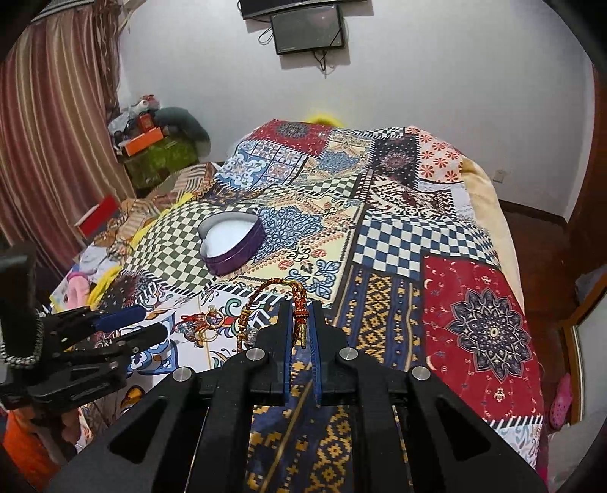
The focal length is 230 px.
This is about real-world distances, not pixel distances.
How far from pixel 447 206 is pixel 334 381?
1.692ft

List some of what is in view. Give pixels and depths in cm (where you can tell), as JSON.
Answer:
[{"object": "cluttered green box", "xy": [159, 159], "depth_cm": 134.3}, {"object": "red-and-gold braided bracelet", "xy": [265, 300]}]

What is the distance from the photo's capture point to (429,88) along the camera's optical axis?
0.928 metres

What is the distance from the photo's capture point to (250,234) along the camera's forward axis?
315mm

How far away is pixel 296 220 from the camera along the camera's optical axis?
1.159 ft

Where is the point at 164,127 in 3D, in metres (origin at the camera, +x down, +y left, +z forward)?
(-0.862, 0.915, 1.288)

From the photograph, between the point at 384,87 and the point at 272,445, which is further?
the point at 384,87

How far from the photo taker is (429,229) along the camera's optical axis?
0.946ft

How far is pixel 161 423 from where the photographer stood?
43 millimetres

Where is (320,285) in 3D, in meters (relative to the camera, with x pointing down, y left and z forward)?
(0.035, -0.025, 0.237)

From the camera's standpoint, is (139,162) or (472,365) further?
(139,162)

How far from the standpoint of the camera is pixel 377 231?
0.287m

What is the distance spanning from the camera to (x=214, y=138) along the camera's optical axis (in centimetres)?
159.0

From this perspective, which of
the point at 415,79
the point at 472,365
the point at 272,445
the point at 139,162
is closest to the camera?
the point at 272,445

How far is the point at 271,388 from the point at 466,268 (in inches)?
11.15

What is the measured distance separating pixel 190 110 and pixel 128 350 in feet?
6.191

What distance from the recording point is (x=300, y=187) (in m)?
0.516

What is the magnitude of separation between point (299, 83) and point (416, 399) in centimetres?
153.7
